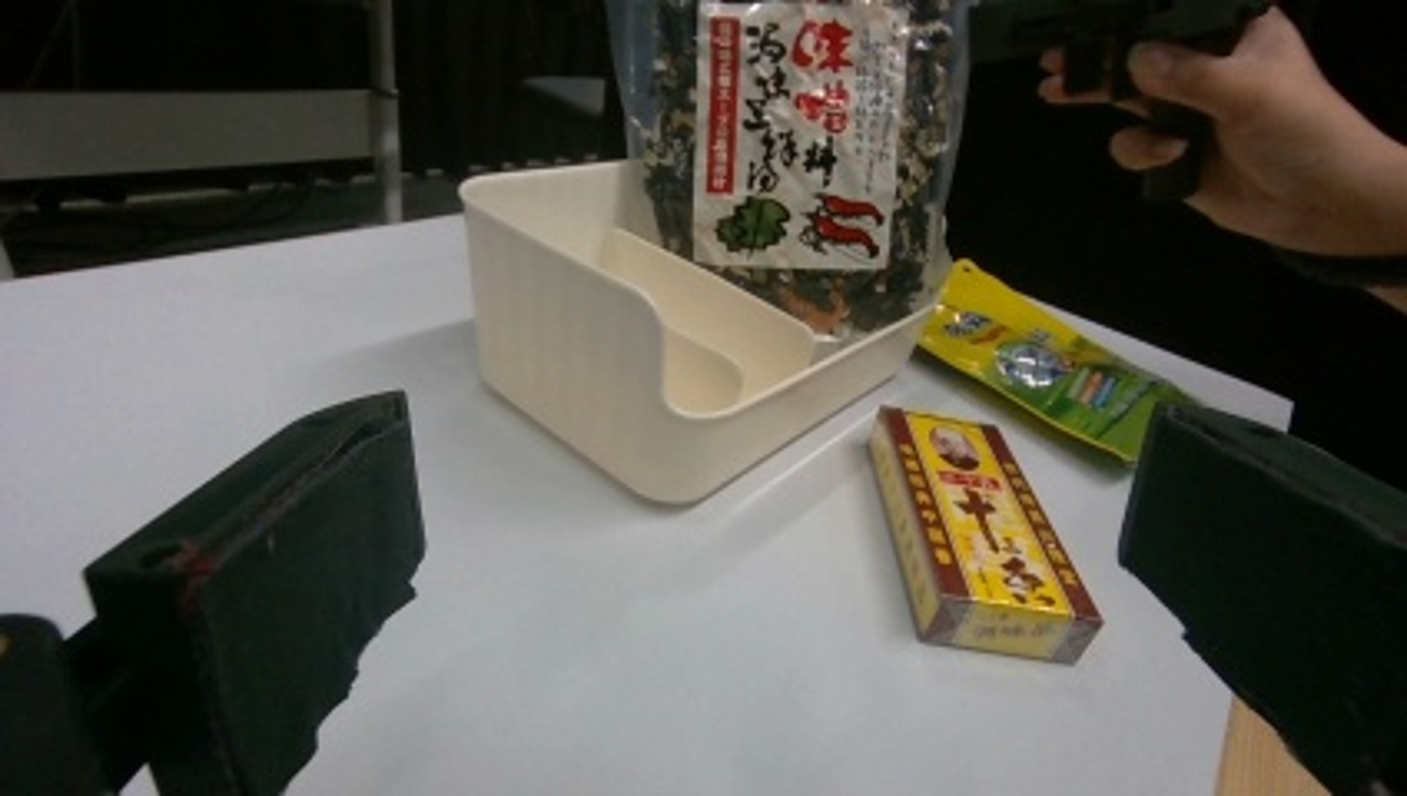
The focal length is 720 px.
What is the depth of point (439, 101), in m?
2.255
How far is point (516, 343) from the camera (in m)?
0.293
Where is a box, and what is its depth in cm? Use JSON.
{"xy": [1000, 598], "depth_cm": 24.2}
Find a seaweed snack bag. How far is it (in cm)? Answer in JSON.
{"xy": [794, 107], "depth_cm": 33.6}
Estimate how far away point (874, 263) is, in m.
0.364
